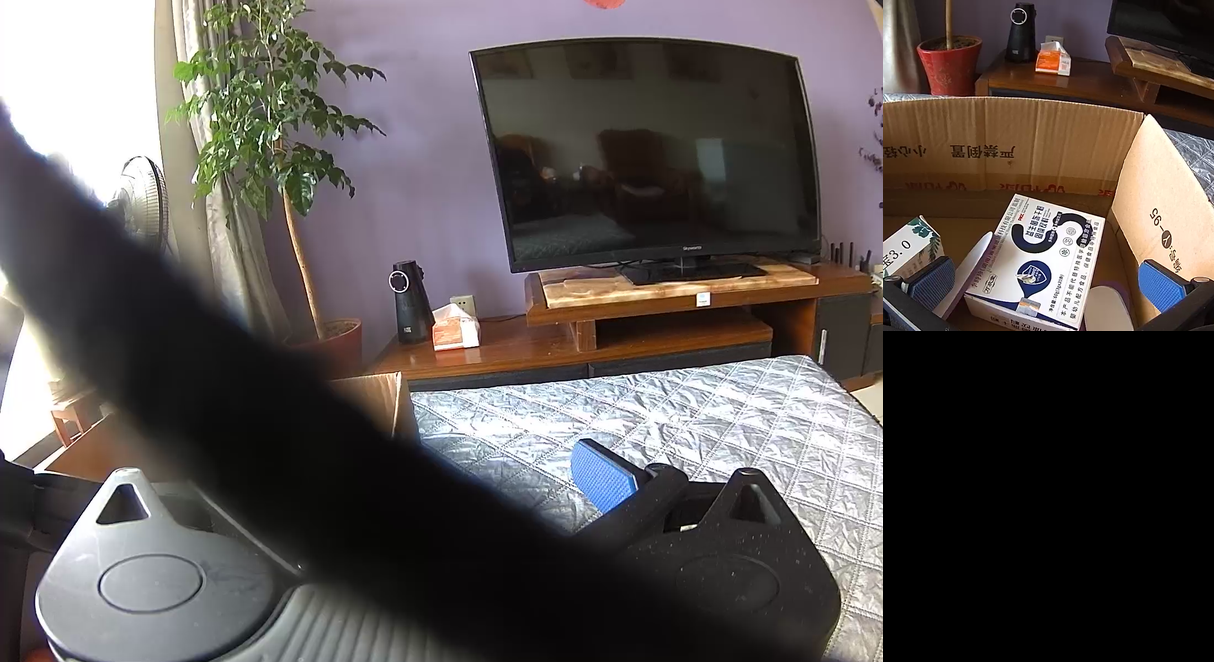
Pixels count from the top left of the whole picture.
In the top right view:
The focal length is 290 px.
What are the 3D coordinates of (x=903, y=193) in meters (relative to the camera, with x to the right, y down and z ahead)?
(-0.162, 0.028, 0.291)

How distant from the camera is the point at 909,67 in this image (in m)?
1.000

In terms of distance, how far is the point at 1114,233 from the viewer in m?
0.316

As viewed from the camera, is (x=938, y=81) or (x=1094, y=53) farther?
(x=1094, y=53)

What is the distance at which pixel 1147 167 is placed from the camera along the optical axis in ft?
0.794

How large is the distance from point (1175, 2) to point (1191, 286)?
1.037 meters

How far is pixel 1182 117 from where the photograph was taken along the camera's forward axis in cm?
90.5

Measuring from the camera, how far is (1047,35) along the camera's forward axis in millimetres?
1216

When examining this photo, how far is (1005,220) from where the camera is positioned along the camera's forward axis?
25.8 cm

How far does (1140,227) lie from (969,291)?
15.8 cm

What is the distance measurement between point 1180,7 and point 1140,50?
0.781ft

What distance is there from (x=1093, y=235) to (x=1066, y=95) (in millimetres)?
761

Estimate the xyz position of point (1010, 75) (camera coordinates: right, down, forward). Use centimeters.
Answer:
(-13.4, -32.3, 98.6)

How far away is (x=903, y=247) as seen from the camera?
0.611ft

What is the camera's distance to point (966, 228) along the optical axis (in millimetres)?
311

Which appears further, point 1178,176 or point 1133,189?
point 1133,189

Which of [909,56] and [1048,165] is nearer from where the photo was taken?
[1048,165]
